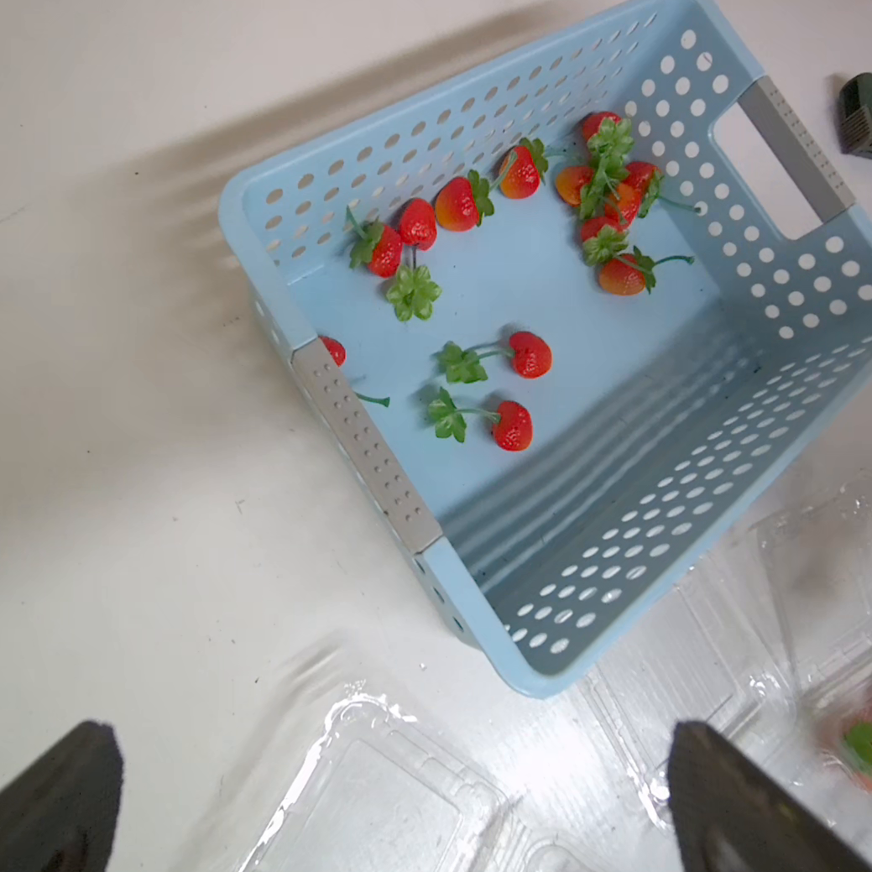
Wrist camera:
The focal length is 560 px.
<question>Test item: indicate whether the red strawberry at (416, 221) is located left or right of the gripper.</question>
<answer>Right</answer>
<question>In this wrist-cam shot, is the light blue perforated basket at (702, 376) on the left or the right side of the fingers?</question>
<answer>Right</answer>
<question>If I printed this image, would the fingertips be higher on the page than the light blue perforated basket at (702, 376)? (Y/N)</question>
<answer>N</answer>
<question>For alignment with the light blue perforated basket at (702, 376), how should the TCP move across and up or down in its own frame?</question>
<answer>Right by 187 mm and down by 40 mm</answer>
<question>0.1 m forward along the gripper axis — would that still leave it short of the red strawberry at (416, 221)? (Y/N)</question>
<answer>Y</answer>
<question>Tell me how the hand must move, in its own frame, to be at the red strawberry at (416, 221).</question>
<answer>Right by 11 mm, up by 46 mm and forward by 250 mm</answer>
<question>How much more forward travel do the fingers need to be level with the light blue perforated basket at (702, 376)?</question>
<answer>258 mm</answer>
